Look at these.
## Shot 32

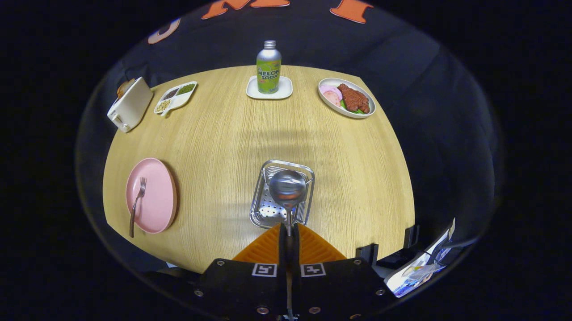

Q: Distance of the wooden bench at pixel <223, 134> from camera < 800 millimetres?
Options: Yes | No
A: Yes
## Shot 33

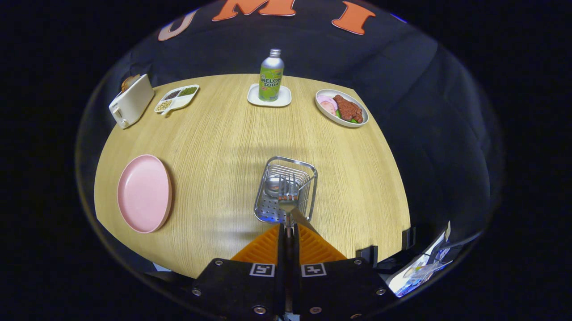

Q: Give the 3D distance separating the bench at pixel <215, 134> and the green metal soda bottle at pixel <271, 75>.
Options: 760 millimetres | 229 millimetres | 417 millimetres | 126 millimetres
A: 229 millimetres
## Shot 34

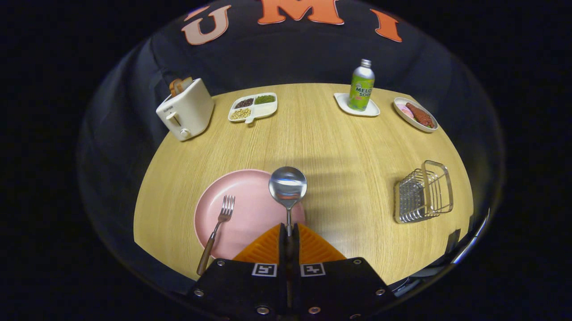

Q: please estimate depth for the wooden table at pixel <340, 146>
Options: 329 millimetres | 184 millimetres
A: 329 millimetres
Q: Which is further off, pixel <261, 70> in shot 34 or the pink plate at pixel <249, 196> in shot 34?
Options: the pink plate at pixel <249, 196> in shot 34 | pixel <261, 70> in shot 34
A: pixel <261, 70> in shot 34
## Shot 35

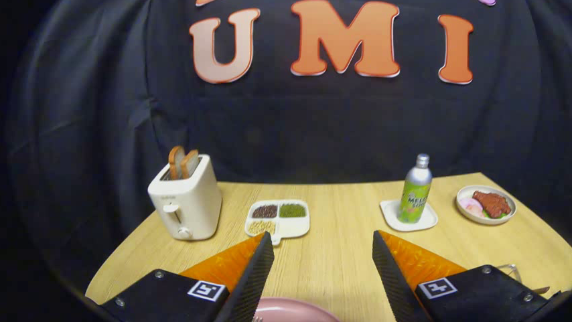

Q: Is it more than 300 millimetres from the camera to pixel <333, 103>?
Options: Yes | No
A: Yes
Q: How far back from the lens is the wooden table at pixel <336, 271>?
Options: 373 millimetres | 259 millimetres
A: 373 millimetres
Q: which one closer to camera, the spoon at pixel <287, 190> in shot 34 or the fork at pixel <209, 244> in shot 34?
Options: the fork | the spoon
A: the spoon
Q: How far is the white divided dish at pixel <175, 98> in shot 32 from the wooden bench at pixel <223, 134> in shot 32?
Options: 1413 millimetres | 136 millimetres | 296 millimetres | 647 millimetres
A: 296 millimetres
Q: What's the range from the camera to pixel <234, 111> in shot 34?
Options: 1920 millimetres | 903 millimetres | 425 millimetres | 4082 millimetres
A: 425 millimetres
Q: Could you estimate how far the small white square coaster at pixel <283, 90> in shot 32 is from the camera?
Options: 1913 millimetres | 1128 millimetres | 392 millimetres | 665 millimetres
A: 392 millimetres
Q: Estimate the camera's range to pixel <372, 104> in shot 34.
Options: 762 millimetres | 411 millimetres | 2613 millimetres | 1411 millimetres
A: 411 millimetres
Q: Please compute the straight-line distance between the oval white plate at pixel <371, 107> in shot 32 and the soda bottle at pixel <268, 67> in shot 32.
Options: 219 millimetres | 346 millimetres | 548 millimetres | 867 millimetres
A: 346 millimetres
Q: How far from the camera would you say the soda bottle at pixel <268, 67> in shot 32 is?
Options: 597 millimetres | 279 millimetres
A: 279 millimetres
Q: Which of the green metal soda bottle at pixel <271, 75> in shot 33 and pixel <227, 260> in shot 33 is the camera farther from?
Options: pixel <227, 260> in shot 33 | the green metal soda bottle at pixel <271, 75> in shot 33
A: the green metal soda bottle at pixel <271, 75> in shot 33
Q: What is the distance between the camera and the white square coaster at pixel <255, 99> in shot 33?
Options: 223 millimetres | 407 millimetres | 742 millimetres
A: 407 millimetres
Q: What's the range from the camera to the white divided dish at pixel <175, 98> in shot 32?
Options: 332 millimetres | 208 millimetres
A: 332 millimetres
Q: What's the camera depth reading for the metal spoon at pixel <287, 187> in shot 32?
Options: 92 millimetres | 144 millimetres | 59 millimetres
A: 144 millimetres
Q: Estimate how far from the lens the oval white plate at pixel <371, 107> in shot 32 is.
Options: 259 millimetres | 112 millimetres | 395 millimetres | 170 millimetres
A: 395 millimetres
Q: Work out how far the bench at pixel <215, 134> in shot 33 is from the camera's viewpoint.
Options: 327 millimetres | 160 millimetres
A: 327 millimetres
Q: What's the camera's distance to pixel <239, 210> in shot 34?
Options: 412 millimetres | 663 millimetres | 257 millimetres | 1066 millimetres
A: 257 millimetres
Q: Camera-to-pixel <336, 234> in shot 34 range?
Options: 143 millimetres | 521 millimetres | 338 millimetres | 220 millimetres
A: 220 millimetres
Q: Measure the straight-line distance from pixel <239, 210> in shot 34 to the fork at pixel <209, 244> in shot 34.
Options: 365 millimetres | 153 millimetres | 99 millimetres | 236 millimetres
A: 99 millimetres
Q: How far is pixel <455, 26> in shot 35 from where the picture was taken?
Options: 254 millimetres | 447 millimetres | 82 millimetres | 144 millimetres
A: 447 millimetres
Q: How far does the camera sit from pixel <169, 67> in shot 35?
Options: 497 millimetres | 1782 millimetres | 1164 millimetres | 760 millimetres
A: 760 millimetres
